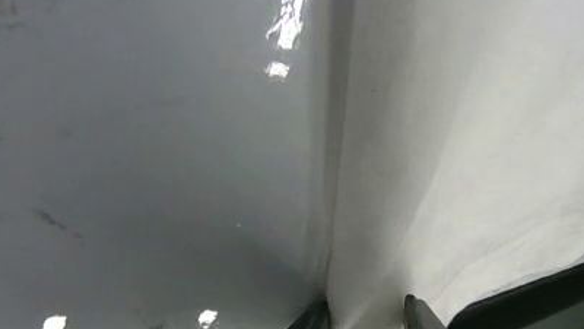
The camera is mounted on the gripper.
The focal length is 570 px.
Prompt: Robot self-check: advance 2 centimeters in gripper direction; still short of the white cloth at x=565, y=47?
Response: Yes

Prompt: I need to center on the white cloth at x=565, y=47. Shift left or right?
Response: Going by the photo, right.

